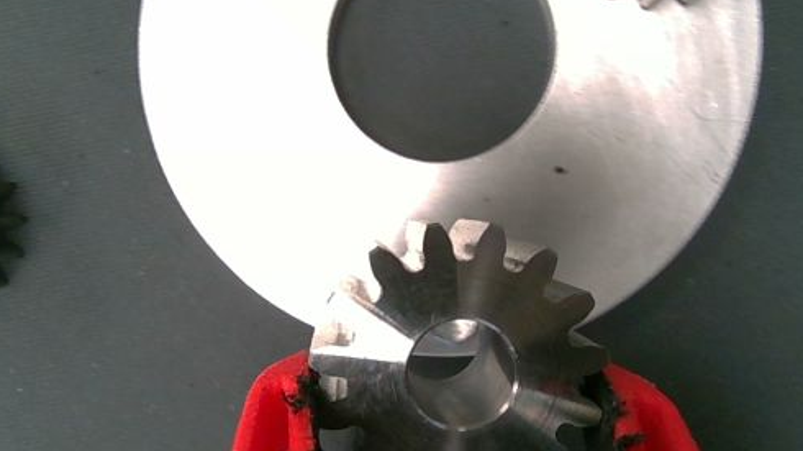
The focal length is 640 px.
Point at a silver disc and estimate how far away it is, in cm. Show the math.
Position in the image: (612, 176)
Endpoints: (141, 74), (757, 74)
Apparent span = 757 − 141 = 616 px
Real span ≈ 13.6 cm
Depth = focal length × real span ÷ apparent span = 640 × 13.6 ÷ 616 = 14.1 cm
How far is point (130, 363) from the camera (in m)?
0.155
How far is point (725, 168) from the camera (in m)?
0.138
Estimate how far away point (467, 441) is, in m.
0.085
